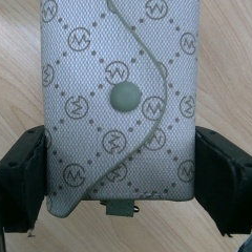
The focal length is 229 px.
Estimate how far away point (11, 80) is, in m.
0.17
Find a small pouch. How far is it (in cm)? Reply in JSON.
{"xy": [120, 99], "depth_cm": 7.9}
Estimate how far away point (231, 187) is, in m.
0.07
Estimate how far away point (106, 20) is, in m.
0.08
